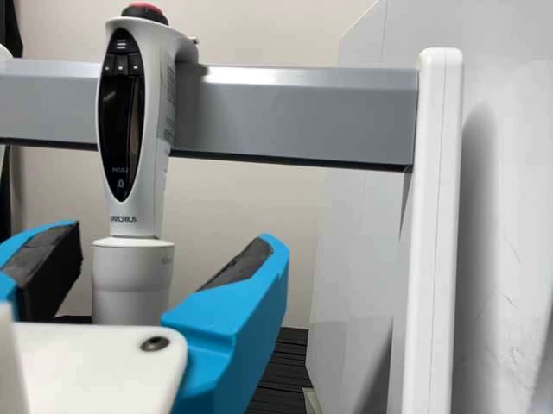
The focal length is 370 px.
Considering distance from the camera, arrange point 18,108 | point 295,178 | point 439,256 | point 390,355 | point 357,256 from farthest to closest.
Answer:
point 295,178 > point 357,256 > point 390,355 > point 18,108 > point 439,256

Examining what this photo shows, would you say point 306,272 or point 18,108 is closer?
point 18,108

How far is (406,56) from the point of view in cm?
29.1

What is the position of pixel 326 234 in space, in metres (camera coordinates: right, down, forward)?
(0.062, 0.033, 0.468)

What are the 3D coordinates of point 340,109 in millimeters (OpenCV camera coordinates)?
(33, -50, 191)

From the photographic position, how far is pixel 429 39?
0.26 meters

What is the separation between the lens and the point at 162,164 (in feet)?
0.62

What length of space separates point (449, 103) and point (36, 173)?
982 millimetres

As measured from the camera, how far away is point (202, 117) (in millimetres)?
199

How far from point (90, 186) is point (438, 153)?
0.89 meters

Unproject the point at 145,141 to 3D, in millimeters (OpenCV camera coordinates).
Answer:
(-63, -32, 182)

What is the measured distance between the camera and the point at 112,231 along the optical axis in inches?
7.13

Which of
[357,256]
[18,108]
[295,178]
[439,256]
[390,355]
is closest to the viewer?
[439,256]

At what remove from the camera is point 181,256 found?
0.89m

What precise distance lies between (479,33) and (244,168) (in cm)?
66.0

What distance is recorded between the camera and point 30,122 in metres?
0.21

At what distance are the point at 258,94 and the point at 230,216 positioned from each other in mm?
674

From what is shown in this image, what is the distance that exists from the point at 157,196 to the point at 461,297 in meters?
0.17

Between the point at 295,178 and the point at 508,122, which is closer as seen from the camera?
the point at 508,122

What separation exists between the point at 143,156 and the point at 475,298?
7.21 inches

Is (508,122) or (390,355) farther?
(390,355)

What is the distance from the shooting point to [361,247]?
1.126ft

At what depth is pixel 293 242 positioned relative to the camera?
0.84 m
